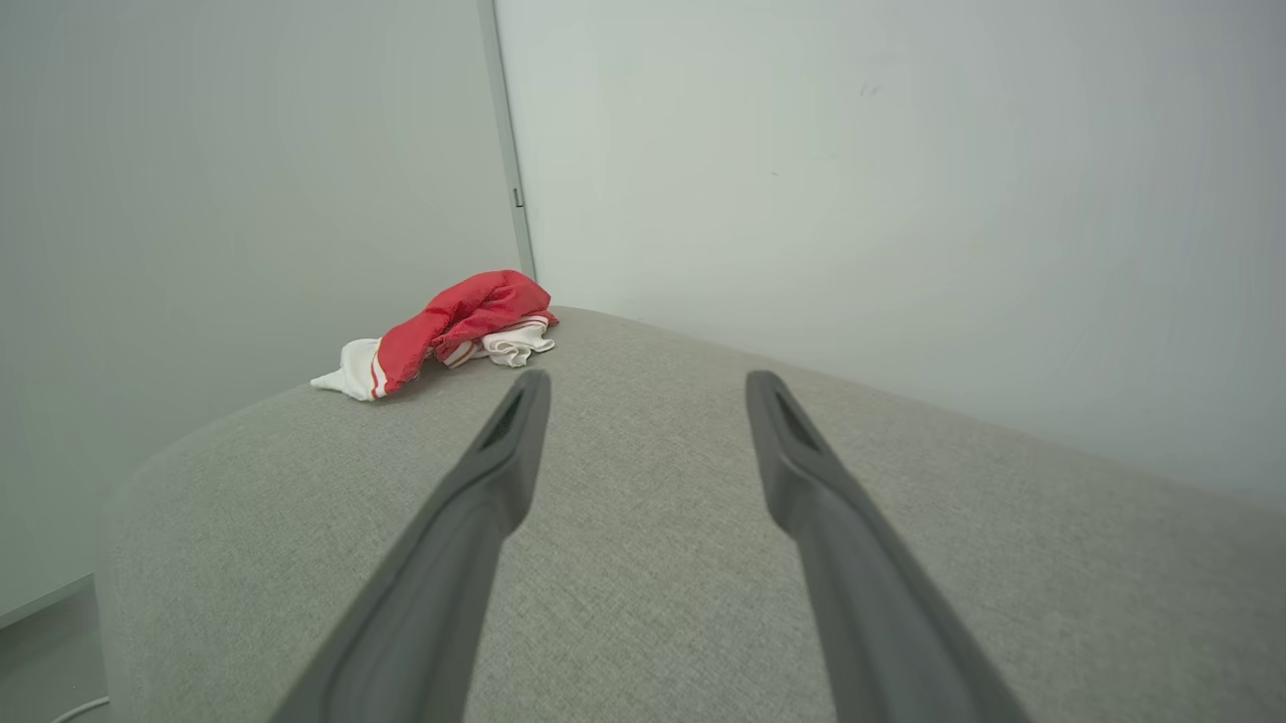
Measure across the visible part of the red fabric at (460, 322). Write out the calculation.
True span ≈ 19.2 cm
Edges: (376, 358), (541, 288)
Span in pixels = √((541 − 376)² + (358 − 288)²) = 179 px
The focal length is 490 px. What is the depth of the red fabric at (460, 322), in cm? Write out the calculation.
Depth = focal length × true span / span in pixels = 490 × 19.2 / 179 = 52.6 cm
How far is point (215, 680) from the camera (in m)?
0.23
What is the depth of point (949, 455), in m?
0.34
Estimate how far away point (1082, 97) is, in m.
0.41
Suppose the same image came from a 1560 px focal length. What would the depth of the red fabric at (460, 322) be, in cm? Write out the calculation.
Depth = focal length × true span / span in pixels = 1560 × 19.2 / 179 = 167.3 cm
